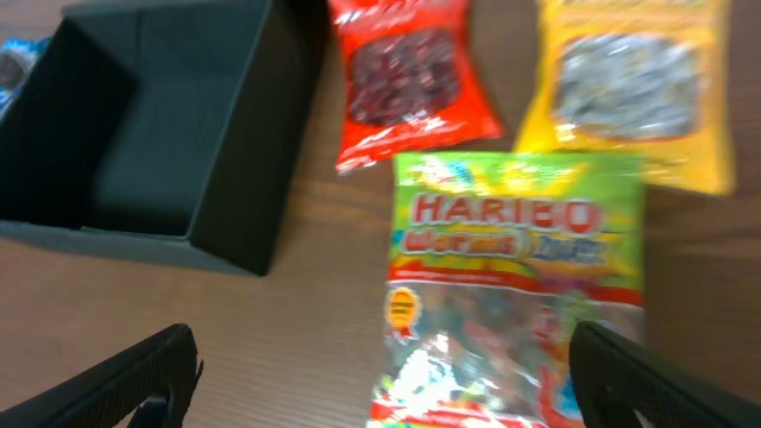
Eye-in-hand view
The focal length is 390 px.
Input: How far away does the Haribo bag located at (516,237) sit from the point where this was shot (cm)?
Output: 22.2
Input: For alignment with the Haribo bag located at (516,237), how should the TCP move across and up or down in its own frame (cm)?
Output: right 8.0 and down 3.4
